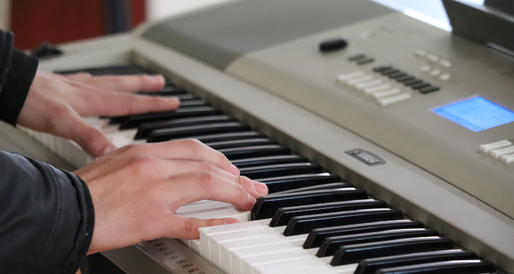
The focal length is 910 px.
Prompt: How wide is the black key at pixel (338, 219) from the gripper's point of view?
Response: 0.9 centimetres

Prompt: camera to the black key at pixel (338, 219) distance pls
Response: 65.6 centimetres

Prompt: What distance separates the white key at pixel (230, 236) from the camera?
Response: 64.0 centimetres

